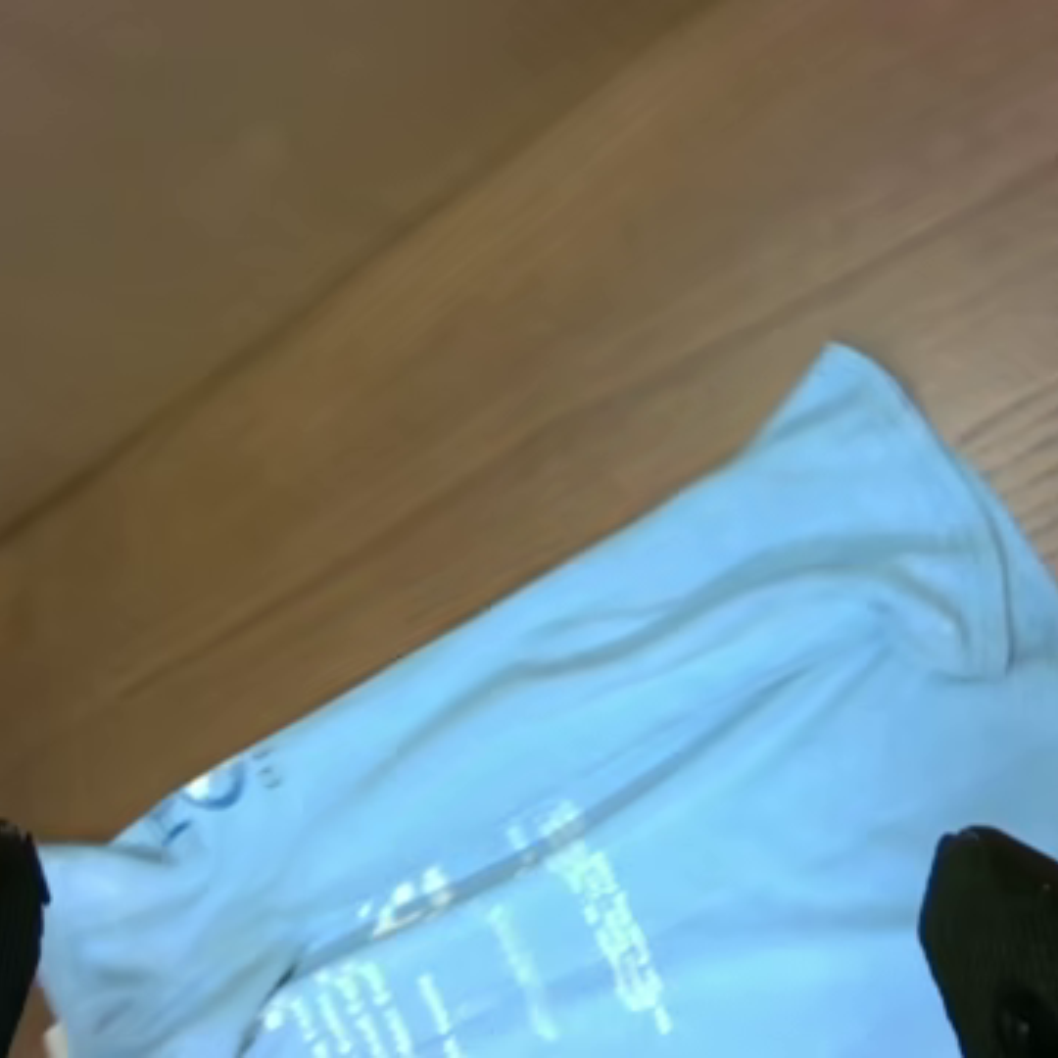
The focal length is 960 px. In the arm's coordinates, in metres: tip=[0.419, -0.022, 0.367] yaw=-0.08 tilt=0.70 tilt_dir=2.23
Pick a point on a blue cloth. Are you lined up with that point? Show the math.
Blue cloth: at (571, 850)
Where the gripper would land if it went straight down: (906, 660)
Gap right in the image ≈ -0.162 m
Gap up in the image ≈ -0.105 m
Image right, in the arm's axes = (cos(yaw), sin(yaw)) = (cos(-0.08), sin(-0.08)) = (0.997, -0.080)
Image up, in the arm's axes = (-sin(yaw), cos(yaw)) = (0.080, 0.997)
Move = gap right × image right + gap up × image up = -0.162 × (0.997, -0.080) + (-0.105) × (0.080, 0.997) = (-0.170, -0.092) m
New position = tip + move = (0.419, -0.022) + (-0.170, -0.092) = (0.249, -0.114) m
Length of the move = √((-0.170)² + (-0.092)²) = 0.193 m
Lined up (within 0.02 m)? 0.193 ≥ 0.02, so no
